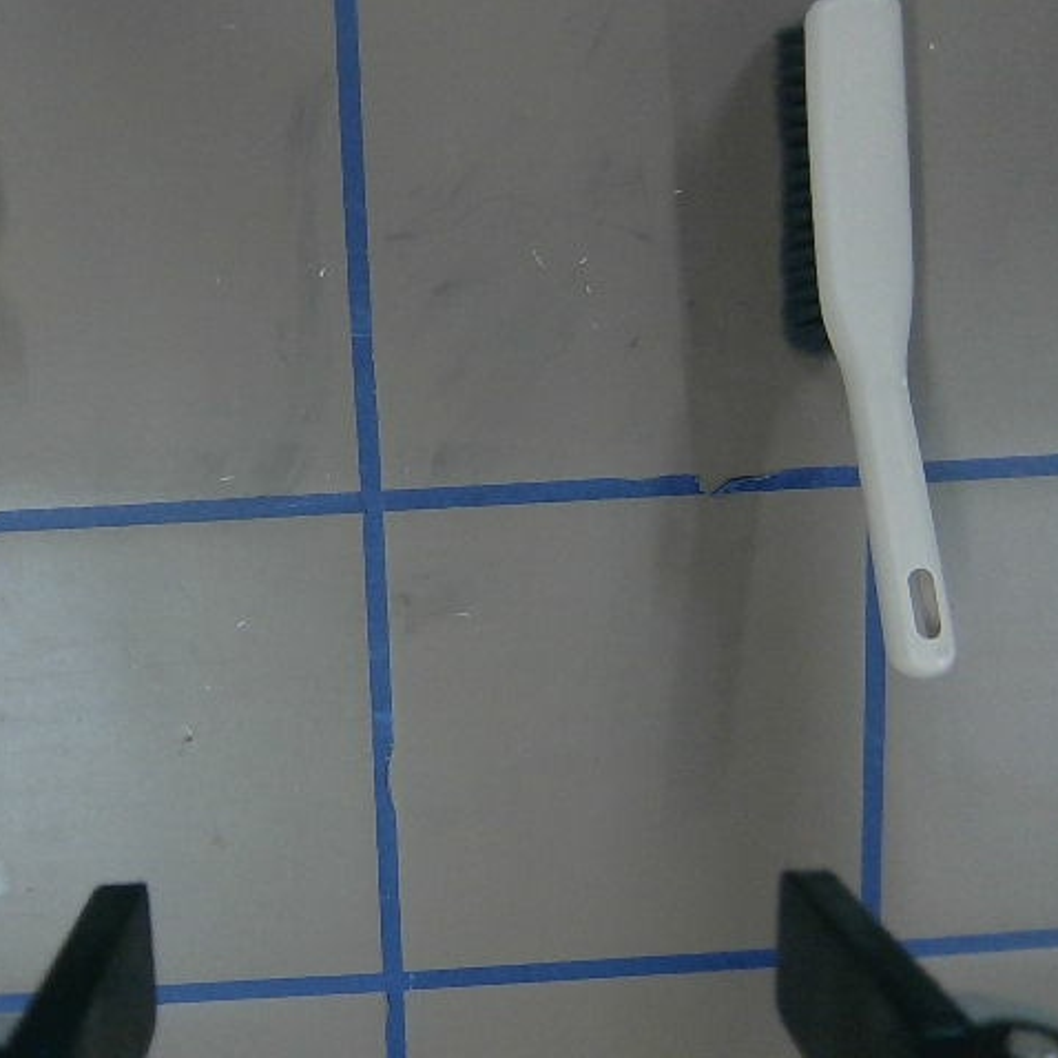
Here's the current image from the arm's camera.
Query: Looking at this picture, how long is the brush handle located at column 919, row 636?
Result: 4.8 in
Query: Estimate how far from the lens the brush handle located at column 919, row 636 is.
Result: 15.8 in
